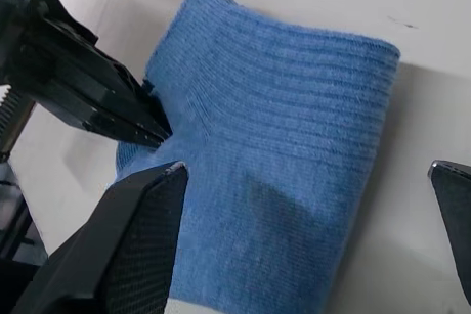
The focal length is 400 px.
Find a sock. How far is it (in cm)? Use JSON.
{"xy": [279, 135], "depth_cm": 11.6}
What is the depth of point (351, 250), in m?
0.107
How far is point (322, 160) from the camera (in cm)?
10.3
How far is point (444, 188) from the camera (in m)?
0.095
